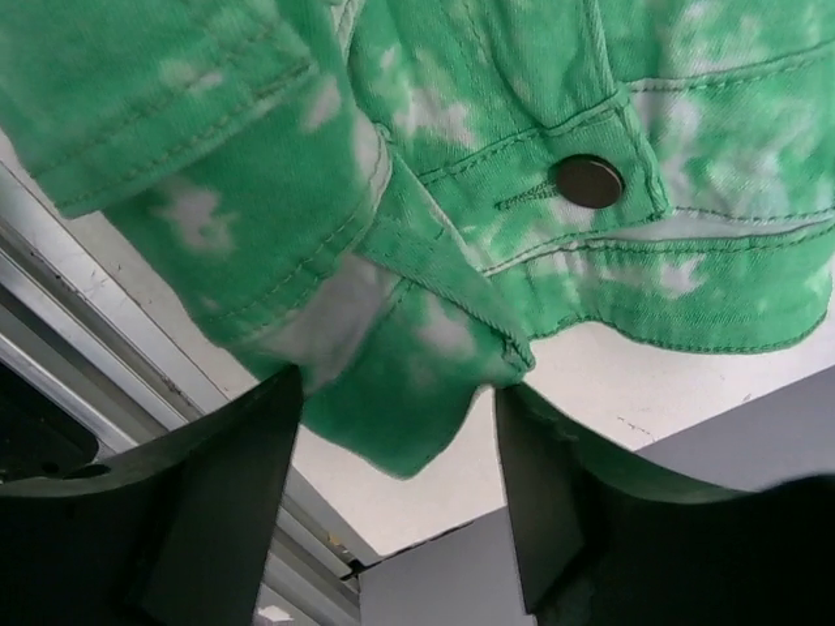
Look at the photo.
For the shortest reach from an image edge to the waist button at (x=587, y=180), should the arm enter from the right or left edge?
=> right
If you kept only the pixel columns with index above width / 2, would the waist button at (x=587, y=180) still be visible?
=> yes
